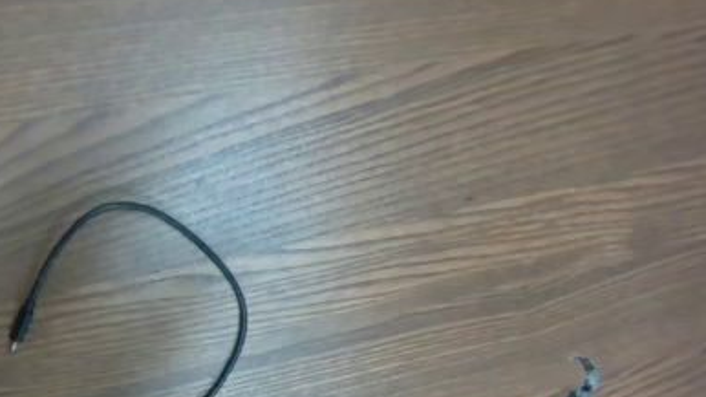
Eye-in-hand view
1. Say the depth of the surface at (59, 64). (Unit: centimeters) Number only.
39.4
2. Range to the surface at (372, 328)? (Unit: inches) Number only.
18.1
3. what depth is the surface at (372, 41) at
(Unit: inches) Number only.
18.6
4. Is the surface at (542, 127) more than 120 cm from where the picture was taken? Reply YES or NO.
NO
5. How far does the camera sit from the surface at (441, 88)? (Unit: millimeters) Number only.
491
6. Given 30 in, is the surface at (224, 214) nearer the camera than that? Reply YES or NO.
YES
